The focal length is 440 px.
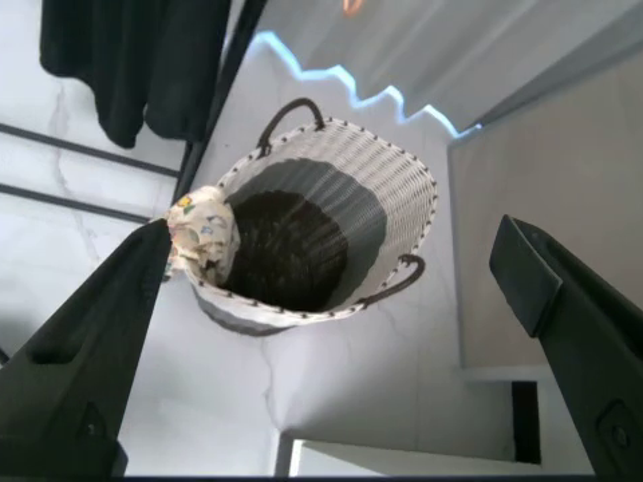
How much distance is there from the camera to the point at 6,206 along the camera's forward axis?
0.890 meters

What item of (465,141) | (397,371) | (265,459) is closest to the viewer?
(265,459)

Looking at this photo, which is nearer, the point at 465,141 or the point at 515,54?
the point at 515,54

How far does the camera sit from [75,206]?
953mm

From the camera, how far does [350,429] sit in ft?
3.662

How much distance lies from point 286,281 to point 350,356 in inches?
10.54

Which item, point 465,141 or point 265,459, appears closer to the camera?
point 265,459

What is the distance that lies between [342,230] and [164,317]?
18.67 inches

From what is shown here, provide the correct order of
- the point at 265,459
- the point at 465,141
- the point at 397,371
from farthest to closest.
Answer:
1. the point at 465,141
2. the point at 397,371
3. the point at 265,459

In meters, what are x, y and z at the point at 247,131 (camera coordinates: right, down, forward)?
(-0.212, -0.306, 1.197)

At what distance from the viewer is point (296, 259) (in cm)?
116.0

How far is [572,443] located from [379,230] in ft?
2.596

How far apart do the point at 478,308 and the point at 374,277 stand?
62.9 cm

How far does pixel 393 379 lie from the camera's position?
1204mm

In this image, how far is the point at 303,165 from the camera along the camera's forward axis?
3.019 feet

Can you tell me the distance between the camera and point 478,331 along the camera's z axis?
130.0 centimetres

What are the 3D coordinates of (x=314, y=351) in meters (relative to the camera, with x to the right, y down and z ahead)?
(-0.023, 0.285, 1.119)

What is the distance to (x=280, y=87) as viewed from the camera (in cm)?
128.5

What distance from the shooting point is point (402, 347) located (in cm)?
124.3

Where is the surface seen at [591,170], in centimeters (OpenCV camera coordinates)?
(68.8, -18.1, 113.2)

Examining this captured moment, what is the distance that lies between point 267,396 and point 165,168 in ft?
2.039

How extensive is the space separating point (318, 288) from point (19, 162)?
751 mm
